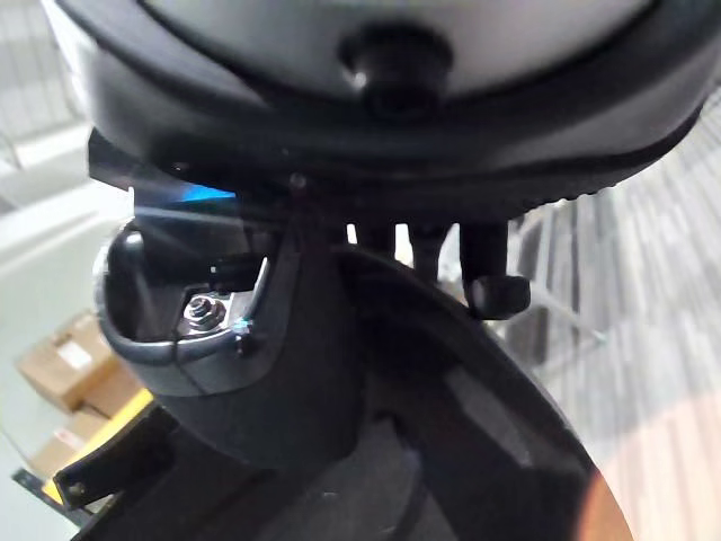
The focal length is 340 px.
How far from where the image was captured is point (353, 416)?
3.18 inches

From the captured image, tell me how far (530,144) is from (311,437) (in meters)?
0.072

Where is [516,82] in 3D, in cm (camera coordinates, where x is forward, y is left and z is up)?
(5.3, -2.3, 3.0)

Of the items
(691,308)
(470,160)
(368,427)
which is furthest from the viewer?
(691,308)

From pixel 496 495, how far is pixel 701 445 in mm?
1021

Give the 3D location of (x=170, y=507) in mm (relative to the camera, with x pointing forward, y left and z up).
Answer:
(112, 64, -76)

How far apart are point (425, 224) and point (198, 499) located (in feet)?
0.323

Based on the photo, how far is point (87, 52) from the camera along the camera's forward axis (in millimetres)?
48

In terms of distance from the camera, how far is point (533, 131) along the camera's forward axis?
0.057 metres

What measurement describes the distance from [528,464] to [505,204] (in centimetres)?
5.7

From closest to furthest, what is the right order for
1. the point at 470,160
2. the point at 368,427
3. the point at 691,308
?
the point at 470,160 < the point at 368,427 < the point at 691,308

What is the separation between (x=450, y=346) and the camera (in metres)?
0.085

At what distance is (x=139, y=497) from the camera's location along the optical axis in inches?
4.96

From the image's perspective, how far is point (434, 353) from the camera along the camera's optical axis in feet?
0.279

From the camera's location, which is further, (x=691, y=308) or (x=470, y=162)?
(x=691, y=308)

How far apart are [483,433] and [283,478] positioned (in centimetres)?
5.2

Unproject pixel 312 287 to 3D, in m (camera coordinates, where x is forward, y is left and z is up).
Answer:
(0.069, 0.011, -0.002)

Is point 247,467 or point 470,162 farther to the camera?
point 247,467

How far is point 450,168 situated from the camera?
6.1cm

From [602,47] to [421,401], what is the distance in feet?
0.244

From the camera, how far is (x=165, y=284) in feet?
0.219

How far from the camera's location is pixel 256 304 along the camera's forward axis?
6.2 centimetres
